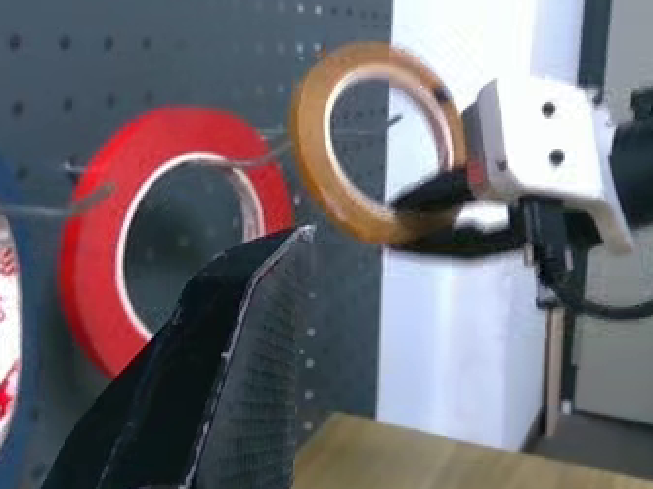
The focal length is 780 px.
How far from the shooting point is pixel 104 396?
73 mm

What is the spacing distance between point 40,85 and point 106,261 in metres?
0.08

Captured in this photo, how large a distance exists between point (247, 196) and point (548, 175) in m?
0.13

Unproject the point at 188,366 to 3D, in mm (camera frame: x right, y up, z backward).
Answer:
(-12, -11, -73)

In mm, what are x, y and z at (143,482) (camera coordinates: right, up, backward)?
(-14, -18, -63)

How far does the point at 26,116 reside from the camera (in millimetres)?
300

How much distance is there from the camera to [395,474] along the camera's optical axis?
1.743ft

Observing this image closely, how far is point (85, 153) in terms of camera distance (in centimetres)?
32.8

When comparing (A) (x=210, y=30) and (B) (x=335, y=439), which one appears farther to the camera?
(B) (x=335, y=439)

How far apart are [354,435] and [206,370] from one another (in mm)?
524

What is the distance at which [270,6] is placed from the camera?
1.469 ft

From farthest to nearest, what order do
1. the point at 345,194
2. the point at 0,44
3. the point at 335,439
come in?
1. the point at 335,439
2. the point at 345,194
3. the point at 0,44

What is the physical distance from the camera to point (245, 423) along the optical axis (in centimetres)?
7.5

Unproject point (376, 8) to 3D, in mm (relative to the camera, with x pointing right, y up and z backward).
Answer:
(39, 184, -588)

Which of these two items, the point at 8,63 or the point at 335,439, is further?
the point at 335,439

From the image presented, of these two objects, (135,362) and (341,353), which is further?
(341,353)

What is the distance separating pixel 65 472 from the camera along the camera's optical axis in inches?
2.64

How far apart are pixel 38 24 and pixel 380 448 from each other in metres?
0.38

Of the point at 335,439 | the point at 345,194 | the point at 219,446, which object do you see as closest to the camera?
the point at 219,446

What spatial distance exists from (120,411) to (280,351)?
23 mm

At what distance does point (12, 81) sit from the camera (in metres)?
0.29

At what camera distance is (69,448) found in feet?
0.23
